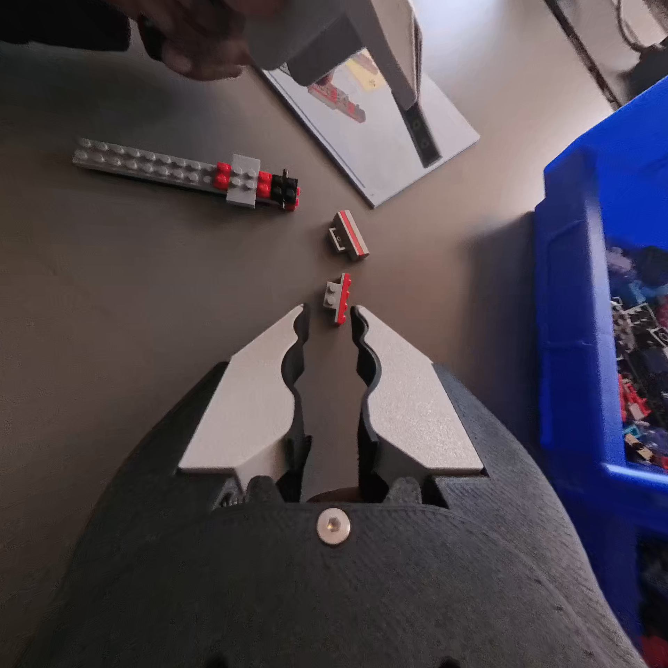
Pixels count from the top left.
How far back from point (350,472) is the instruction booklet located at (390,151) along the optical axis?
Roughly 5.4 cm.
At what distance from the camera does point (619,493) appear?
It's roughly 12.3 cm from the lens.
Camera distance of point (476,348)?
19.1 cm from the camera.
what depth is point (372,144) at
That's 20.7 cm.
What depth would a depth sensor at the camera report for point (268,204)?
It's 17.9 cm away.
